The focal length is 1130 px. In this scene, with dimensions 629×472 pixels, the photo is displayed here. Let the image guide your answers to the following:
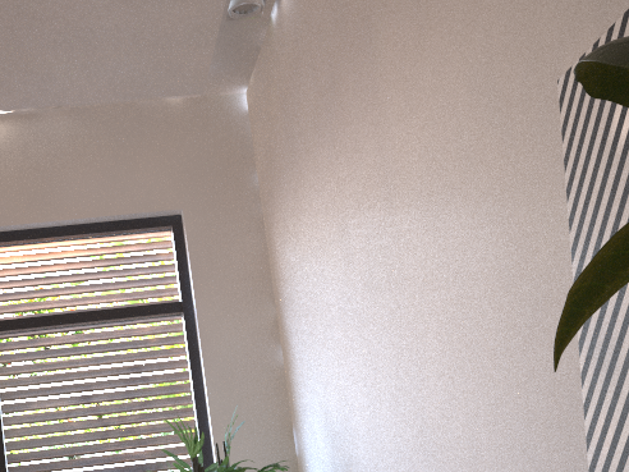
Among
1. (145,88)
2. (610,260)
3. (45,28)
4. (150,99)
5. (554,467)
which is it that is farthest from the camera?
(150,99)

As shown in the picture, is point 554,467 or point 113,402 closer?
point 554,467

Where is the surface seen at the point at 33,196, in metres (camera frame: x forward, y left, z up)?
(6.13, 1.52, 0.22)

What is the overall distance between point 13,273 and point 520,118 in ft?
13.0

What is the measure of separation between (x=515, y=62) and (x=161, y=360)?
3.74 meters

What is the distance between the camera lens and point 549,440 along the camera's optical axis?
9.29 feet

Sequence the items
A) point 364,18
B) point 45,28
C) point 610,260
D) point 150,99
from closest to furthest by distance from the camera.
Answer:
point 610,260 < point 364,18 < point 45,28 < point 150,99

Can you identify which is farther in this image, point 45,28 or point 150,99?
point 150,99

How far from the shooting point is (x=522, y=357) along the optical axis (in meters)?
2.96

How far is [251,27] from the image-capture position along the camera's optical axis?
5735 millimetres

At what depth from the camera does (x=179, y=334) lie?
20.5 ft

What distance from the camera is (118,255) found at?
631 cm

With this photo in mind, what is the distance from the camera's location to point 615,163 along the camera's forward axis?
2352mm

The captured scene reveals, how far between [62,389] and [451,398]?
123 inches

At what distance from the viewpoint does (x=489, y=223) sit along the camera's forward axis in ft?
10.2

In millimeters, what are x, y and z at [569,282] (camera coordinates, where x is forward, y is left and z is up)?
(2665, -582, -109)

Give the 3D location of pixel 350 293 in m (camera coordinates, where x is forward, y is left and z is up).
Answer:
(4.61, -0.15, -0.23)

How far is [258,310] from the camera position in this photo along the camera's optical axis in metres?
6.20

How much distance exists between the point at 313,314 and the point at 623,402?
3.10 meters

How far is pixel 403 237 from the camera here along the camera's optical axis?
387 cm

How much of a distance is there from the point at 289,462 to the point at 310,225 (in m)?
1.48

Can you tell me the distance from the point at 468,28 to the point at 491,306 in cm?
74
